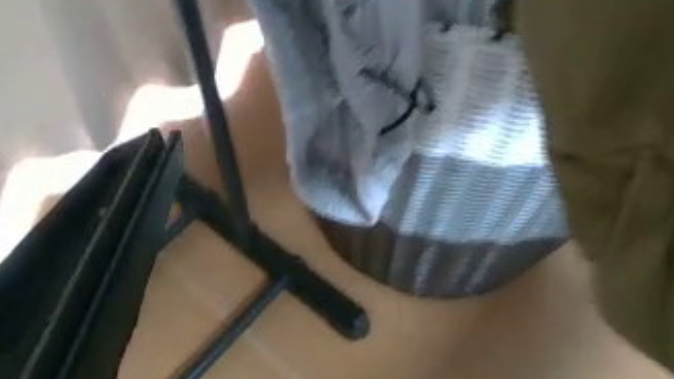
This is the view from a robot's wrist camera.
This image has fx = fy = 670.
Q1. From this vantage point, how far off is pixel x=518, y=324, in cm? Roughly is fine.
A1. Around 84 cm.

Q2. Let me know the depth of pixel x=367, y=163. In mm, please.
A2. Around 564 mm.

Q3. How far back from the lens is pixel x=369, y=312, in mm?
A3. Around 858 mm.

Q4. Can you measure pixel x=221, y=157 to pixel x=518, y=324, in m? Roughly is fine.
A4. Around 0.42 m.

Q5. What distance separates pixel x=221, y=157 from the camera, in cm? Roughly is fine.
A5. Around 80 cm.

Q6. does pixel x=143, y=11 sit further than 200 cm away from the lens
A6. No.

